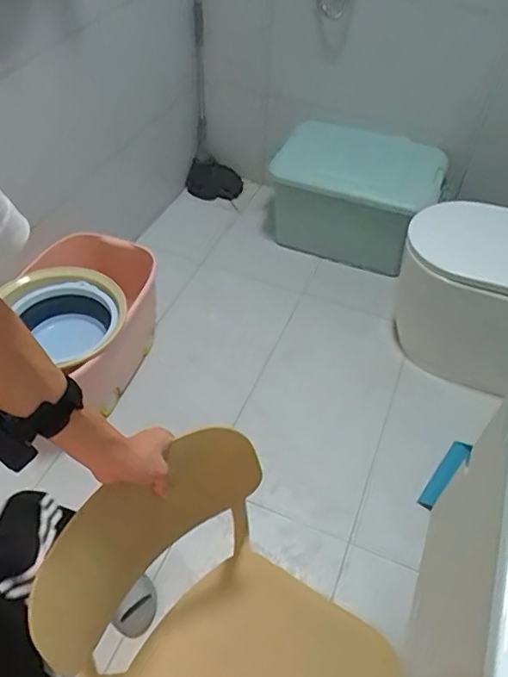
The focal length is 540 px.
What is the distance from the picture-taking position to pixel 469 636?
0.808m

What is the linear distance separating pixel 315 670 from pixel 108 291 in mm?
949

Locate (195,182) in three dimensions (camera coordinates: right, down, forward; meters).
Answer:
(-0.211, -0.559, 1.937)

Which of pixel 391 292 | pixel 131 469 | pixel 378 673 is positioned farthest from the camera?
pixel 391 292

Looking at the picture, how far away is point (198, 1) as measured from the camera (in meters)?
1.438

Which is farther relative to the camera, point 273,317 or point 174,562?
point 273,317

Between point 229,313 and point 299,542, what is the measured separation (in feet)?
2.546

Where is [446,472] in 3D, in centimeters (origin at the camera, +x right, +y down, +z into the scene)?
(53.7, 37.3, 151.0)

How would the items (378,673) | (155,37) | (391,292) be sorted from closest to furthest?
(378,673) → (155,37) → (391,292)

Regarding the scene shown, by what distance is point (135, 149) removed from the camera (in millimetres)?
1566

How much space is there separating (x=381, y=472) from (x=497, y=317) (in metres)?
0.552

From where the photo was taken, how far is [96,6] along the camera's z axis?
128.6 centimetres

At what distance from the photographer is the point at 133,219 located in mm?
1603

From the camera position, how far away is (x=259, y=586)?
0.841 meters

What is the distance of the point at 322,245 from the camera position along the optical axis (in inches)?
68.17

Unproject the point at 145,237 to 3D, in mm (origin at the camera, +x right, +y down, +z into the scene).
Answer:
(-373, -346, 1852)

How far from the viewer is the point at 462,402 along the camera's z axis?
1.548m

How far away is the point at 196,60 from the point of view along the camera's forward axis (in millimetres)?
1589

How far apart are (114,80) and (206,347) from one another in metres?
0.819

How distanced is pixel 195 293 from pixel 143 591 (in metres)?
0.968

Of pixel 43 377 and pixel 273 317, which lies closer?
pixel 43 377

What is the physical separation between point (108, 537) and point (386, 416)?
3.785 ft

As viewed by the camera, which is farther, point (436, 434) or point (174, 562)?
point (436, 434)
